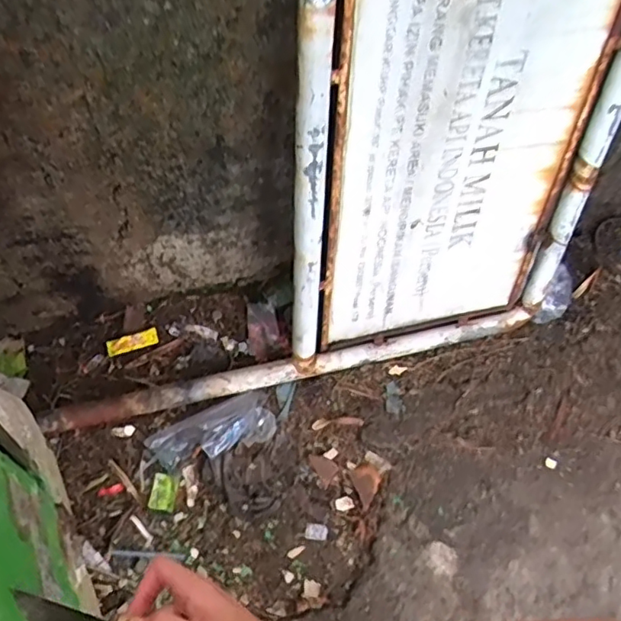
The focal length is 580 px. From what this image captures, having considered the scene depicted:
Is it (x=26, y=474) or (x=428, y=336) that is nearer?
(x=26, y=474)

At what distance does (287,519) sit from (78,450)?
0.50 metres

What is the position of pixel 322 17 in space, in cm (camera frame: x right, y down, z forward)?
(1.7, -42.7, 85.7)

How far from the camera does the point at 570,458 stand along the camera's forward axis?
1442mm

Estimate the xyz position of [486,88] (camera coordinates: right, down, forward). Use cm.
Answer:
(31.4, -39.8, 106.7)

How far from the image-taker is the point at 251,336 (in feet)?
4.81

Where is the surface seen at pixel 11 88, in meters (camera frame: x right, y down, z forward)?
(-0.470, -0.349, 0.898)

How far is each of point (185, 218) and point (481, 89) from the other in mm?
638

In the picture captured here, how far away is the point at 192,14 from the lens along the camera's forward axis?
0.89 m

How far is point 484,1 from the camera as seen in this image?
95.0 cm

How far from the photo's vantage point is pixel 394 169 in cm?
112.3

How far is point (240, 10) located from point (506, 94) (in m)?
0.51

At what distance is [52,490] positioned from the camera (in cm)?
72.2

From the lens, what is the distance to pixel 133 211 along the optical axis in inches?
47.03

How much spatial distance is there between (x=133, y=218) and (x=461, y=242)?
72.4cm

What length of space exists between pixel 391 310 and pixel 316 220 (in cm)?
38.4

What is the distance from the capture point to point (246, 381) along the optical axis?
4.538 ft

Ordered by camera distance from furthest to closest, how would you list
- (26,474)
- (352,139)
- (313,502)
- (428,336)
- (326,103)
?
(428,336)
(313,502)
(352,139)
(326,103)
(26,474)

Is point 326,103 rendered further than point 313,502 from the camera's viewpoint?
No

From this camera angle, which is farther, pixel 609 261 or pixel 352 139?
pixel 609 261

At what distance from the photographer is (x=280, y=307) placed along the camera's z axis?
4.832 ft

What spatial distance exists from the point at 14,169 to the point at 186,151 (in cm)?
30.9

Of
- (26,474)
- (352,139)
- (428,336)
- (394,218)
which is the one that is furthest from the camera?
(428,336)
